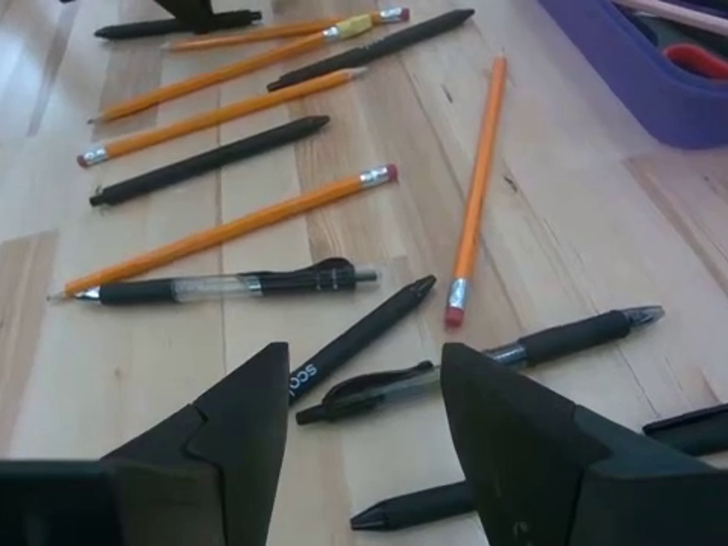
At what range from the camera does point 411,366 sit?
194mm

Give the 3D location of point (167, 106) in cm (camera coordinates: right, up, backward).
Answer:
(-13.1, 11.0, -31.7)

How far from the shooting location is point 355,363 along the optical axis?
7.78 inches

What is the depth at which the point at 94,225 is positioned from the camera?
260 millimetres

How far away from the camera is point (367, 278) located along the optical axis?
0.216m

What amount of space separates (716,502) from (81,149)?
34.8cm

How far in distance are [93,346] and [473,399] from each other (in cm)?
19.0

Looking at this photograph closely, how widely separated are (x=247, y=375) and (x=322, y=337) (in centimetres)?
12.2

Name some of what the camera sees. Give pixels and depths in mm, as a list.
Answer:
- pens [358,342]: 197 mm

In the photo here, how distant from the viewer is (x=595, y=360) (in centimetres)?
18.9

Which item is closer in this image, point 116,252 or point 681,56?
point 116,252

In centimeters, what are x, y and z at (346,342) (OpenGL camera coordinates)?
(-0.7, -2.8, -19.6)

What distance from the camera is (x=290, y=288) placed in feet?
0.709

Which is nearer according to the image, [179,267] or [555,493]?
[555,493]

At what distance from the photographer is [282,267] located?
0.752 ft

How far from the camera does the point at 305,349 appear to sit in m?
0.203

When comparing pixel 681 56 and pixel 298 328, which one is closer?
pixel 298 328

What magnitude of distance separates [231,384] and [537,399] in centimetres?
4.9
